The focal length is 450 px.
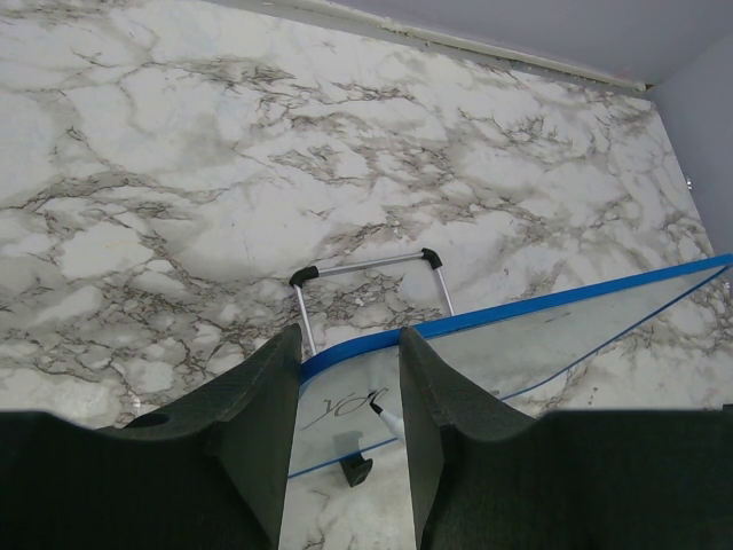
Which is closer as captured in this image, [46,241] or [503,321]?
[503,321]

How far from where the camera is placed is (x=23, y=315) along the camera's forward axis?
28.7 cm

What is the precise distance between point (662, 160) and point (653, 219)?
138 mm

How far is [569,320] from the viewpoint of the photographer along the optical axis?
227 millimetres

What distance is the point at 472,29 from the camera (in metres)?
0.587

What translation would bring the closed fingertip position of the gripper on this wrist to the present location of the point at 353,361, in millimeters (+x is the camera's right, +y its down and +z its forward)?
(1, 8, 3)

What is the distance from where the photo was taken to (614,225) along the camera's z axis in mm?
608

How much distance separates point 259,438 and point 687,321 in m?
0.704

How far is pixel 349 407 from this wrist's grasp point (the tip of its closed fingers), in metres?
0.068

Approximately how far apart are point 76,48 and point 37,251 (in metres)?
0.174

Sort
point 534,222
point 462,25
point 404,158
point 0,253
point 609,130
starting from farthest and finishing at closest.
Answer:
1. point 609,130
2. point 462,25
3. point 534,222
4. point 404,158
5. point 0,253

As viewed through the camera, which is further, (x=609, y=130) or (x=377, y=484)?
(x=609, y=130)

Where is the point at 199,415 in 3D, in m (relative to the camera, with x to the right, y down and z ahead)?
(-0.030, 0.024, 0.078)

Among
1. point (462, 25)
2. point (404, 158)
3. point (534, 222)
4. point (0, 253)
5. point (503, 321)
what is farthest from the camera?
point (462, 25)

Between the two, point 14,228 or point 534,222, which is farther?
point 534,222

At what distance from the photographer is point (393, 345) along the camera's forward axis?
154 mm

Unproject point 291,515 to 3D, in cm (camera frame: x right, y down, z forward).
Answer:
(-5.7, 16.9, 32.2)

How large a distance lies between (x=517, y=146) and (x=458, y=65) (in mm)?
125

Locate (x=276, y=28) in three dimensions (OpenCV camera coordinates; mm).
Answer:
(-95, -255, 451)

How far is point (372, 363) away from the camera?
0.533 ft

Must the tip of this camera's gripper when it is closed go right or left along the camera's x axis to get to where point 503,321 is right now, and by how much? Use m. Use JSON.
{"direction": "right", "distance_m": 0.060}

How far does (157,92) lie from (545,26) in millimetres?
519

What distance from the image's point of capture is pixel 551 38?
0.636m

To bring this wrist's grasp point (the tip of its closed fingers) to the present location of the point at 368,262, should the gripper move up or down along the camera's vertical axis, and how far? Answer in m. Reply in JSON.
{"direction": "up", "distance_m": 0.035}

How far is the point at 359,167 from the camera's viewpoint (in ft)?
1.455

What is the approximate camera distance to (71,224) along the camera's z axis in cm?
31.5

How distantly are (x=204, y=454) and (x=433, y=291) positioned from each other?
1.264ft
